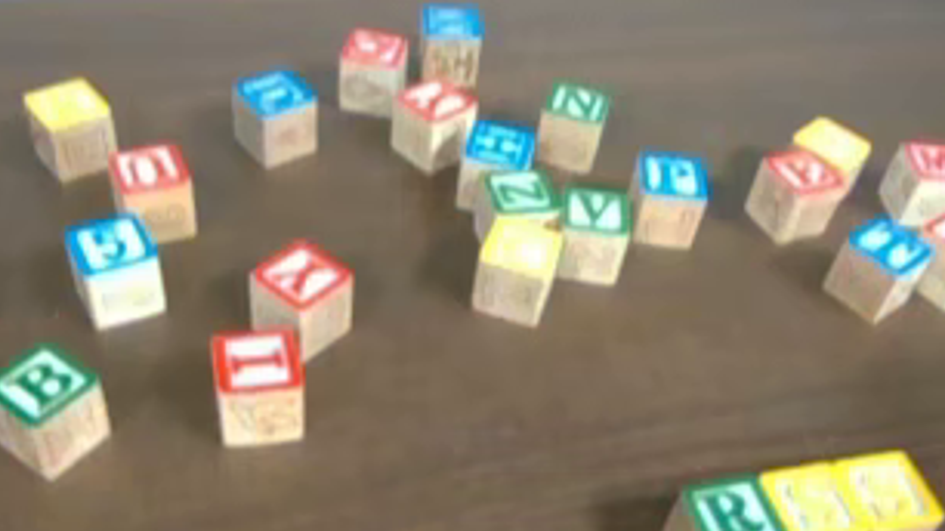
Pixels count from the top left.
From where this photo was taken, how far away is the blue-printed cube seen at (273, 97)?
47.7 centimeters, roughly.
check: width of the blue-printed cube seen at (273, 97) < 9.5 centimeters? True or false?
True
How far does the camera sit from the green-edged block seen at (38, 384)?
34.9 centimeters or so.
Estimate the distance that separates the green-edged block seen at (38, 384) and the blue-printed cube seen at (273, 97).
19.6 centimeters
